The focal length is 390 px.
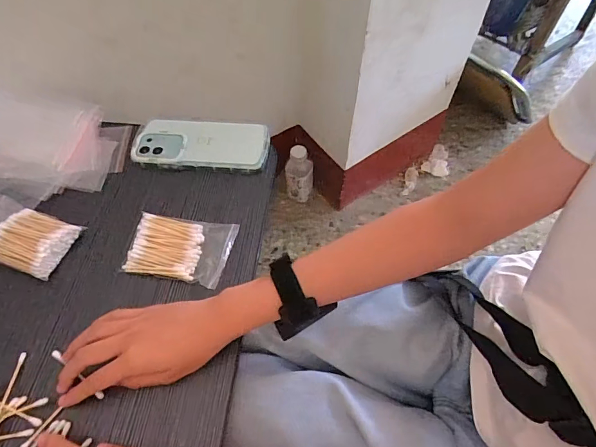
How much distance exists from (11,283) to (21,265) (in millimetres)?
24

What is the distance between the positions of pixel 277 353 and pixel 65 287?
0.234m

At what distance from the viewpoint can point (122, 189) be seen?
1.558ft

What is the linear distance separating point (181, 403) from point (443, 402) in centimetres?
28.3

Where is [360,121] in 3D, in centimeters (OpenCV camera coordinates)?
(13.1, -21.5, 81.5)

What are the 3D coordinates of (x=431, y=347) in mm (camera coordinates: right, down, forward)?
(146, 136, 423)

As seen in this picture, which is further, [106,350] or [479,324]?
[479,324]

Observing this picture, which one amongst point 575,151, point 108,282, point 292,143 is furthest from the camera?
point 292,143

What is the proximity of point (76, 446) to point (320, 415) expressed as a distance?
0.690 ft

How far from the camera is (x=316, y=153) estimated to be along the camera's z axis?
0.928 metres

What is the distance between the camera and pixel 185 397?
358 millimetres

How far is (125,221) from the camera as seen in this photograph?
0.453 metres

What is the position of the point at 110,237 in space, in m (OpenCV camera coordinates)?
(-0.213, 0.016, 0.438)

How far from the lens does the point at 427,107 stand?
90.7 cm

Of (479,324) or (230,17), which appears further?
(230,17)

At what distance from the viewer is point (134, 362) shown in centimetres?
32.8

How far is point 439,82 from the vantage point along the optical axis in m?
0.857

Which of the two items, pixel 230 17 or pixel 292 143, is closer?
pixel 230 17

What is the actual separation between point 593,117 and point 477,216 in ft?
0.344

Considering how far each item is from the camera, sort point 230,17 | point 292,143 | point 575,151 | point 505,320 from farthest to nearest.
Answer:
point 292,143 → point 230,17 → point 505,320 → point 575,151

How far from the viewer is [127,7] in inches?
22.47

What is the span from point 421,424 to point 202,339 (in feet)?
0.791

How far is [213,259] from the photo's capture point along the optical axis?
404 millimetres
